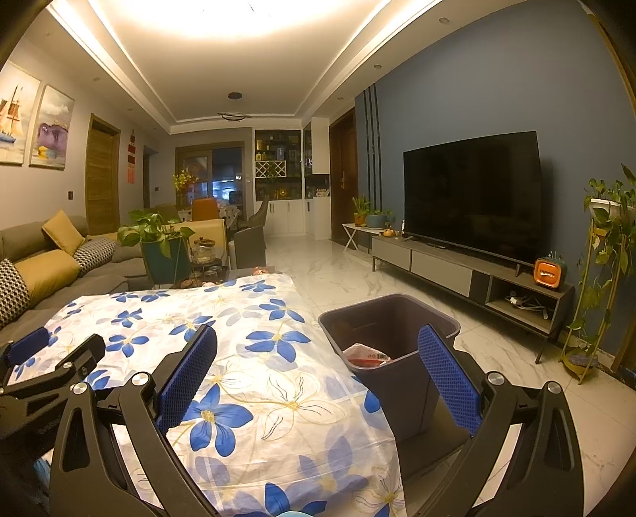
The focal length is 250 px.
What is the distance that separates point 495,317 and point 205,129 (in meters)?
5.27

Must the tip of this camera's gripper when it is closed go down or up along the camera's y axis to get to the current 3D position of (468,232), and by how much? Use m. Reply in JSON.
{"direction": "up", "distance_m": 0.251}

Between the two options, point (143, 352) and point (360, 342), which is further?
point (360, 342)

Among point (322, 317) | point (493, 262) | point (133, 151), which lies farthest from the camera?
point (133, 151)

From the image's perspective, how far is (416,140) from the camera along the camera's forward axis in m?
2.09

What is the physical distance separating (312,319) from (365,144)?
3.20 metres

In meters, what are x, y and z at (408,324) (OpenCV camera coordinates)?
(0.213, 0.146, 0.531)

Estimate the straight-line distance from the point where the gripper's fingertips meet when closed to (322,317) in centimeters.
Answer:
39.0

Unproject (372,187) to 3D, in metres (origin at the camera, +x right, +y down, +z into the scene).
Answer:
(0.730, -0.966, 3.063)

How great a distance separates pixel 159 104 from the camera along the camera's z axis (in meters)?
2.68

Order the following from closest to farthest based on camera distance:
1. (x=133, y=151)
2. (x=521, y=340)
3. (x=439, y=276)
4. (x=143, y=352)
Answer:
1. (x=143, y=352)
2. (x=521, y=340)
3. (x=439, y=276)
4. (x=133, y=151)

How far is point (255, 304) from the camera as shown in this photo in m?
0.49

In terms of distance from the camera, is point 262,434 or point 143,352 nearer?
point 262,434

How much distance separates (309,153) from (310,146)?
156 millimetres

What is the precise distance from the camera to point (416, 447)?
1.252 feet

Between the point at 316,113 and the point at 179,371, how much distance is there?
15.314 feet

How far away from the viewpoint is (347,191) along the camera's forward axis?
3.92 meters

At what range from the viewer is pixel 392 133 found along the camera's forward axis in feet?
8.01

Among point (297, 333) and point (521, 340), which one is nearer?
point (297, 333)

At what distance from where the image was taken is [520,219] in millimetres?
1095

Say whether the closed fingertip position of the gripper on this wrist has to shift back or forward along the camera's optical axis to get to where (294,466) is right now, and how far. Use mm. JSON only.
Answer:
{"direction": "forward", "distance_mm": 56}

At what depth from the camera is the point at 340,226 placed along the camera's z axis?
4.28 m

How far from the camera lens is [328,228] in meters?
4.64

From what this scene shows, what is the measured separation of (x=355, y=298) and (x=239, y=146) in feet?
13.55

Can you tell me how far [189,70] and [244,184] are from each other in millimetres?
2737

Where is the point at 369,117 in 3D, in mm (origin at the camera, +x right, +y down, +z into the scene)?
(704, -1942, 2852)

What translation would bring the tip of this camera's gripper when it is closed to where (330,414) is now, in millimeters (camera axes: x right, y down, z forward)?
(14, 142, 118)
